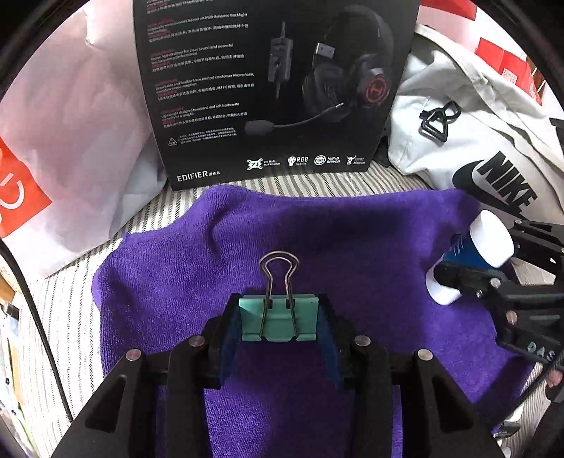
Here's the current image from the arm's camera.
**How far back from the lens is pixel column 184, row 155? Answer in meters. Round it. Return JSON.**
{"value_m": 0.15}

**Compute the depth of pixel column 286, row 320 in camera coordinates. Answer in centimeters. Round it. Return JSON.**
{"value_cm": 11}

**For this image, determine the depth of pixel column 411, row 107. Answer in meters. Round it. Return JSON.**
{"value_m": 0.16}

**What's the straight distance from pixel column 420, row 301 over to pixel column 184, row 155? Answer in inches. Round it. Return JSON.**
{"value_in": 8}

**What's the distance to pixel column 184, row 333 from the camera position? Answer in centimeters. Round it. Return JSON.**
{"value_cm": 11}

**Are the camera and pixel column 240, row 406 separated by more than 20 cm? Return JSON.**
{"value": false}

